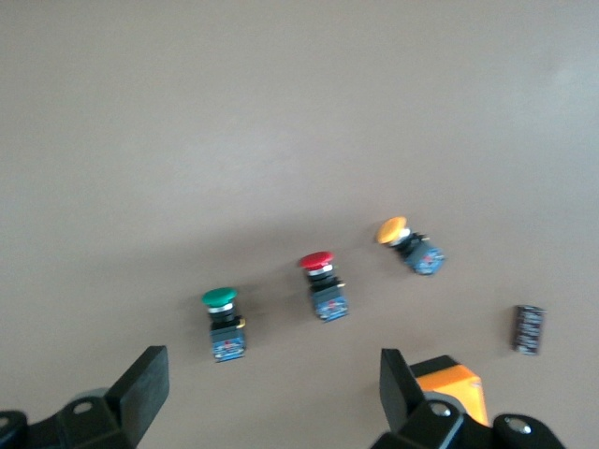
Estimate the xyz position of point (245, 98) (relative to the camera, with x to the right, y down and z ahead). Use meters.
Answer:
(-0.065, -0.148, 0.418)

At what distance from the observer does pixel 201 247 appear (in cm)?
42.6

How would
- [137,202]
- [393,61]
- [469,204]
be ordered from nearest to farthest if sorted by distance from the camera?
[137,202] → [393,61] → [469,204]

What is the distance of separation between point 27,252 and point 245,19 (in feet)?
1.176

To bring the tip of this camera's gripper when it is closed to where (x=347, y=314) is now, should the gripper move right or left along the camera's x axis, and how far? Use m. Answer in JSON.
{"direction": "right", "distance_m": 0.069}

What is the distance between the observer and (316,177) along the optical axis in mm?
439

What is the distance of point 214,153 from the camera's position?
419 millimetres

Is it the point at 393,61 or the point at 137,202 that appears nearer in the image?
the point at 137,202

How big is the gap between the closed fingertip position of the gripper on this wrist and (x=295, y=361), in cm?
31.2

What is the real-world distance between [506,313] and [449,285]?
0.320ft

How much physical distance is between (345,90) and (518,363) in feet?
1.451

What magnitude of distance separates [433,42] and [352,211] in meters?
0.234

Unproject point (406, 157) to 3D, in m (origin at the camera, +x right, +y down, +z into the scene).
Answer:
(0.131, -0.086, 0.454)

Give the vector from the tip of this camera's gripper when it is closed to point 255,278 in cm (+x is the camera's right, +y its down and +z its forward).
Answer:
(-4.5, 0.4, 27.5)

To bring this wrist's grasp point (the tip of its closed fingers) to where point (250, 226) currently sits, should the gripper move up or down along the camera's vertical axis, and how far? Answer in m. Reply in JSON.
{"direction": "up", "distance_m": 0.059}

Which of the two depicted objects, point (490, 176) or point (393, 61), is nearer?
point (393, 61)

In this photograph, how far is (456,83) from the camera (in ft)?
1.494

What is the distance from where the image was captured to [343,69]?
0.432m

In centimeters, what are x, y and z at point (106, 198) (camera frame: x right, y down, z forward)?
(-22.0, -3.1, 40.5)

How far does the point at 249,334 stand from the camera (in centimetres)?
44.4

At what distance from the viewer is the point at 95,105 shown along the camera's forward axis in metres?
0.395

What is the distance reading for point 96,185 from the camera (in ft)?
1.321

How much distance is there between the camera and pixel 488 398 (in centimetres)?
50.2

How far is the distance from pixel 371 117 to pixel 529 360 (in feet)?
1.333

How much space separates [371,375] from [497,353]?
184 millimetres

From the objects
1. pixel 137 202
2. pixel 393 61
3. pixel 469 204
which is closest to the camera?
pixel 137 202

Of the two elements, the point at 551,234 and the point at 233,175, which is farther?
the point at 551,234
